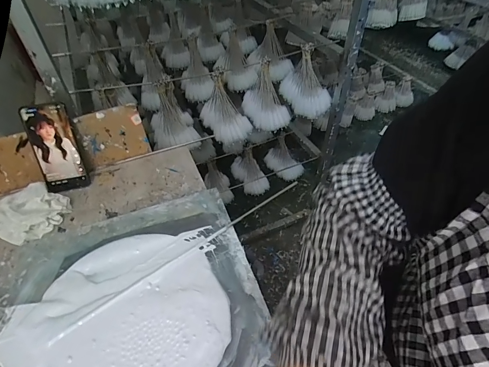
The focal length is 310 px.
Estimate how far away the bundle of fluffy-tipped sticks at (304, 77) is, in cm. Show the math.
Edges: (302, 44), (325, 112)
Real size across the line of sight: about 23.0 cm
Size in pixels = sqrt((325 - 302)^2 + (112 - 44)^2) = 72 px
Distance = focal length * real size / size in pixels = 310 * 23.0 / 72 = 99.0 cm
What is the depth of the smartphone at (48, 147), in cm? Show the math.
Edges: (32, 106), (61, 191)
Real size across the line of sight: about 16.7 cm
Size in pixels = sqrt((61 - 32)^2 + (191 - 106)^2) = 90 px
Distance = focal length * real size / size in pixels = 310 * 16.7 / 90 = 57.5 cm
